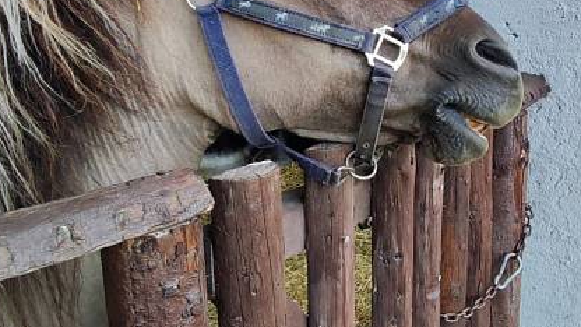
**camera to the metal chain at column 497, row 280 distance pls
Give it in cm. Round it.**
Approximately 152 cm

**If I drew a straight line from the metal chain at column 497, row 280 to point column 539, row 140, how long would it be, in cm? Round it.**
Approximately 35 cm

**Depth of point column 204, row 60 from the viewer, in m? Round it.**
Approximately 1.15 m

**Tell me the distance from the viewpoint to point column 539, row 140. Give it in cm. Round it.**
Approximately 158 cm

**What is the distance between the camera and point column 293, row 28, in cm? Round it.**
Approximately 114 cm

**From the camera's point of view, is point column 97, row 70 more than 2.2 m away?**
No

